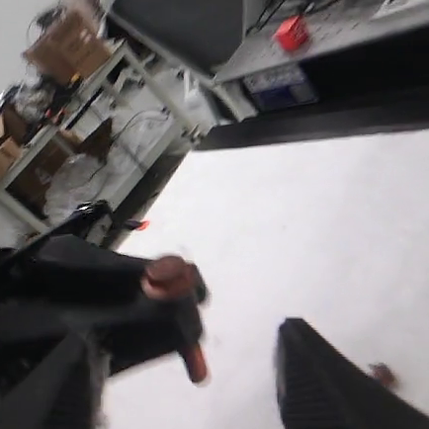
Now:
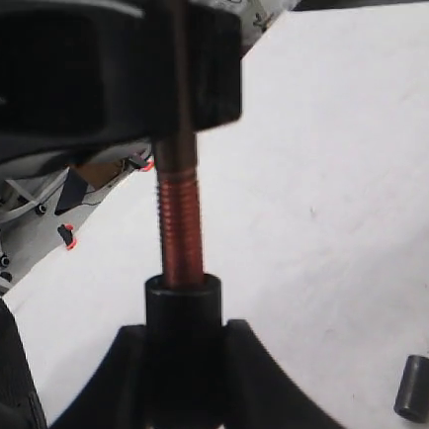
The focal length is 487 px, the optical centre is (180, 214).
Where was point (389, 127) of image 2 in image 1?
[271, 254]
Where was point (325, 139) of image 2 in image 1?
[225, 269]
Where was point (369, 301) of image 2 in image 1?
[269, 424]
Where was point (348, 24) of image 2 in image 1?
[233, 160]
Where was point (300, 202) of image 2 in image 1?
[210, 331]
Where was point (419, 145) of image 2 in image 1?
[293, 270]
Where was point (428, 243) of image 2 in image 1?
hidden
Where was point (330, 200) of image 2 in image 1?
[233, 327]
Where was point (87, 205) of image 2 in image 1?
hidden
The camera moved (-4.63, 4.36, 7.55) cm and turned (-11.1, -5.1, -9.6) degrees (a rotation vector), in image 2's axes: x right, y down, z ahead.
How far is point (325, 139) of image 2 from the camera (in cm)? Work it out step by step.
Same point in image 1: (225, 269)
Lens distortion: small
Corrected for the turn = (225, 269) rotated by (11.1, 5.1, 9.6) degrees = (267, 185)
Disparity in x = 267 - 325 = -58 px
Pixels from centre = 267 - 180 = 87 px
Depth = (focal length × move right - pixels from centre × move ahead) / disparity = (487 × (-4.63) - 87 × 7.55) / (-58) = (-2254.81 - 656.85) / (-58) = -2911.66 / (-58) = 50.2 cm
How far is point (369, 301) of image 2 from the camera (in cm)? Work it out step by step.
Same point in image 1: (269, 424)
Lens distortion: small
Corrected for the turn = (269, 424) rotated by (11.1, 5.1, 9.6) degrees = (280, 337)
Disparity in x = 280 - 369 = -89 px
Pixels from centre = 280 - 180 = 100 px
Depth = (focal length × move right - pixels from centre × move ahead) / disparity = (487 × (-4.63) - 100 × 7.55) / (-89) = (-2254.81 - 755) / (-89) = -3009.81 / (-89) = 33.8 cm
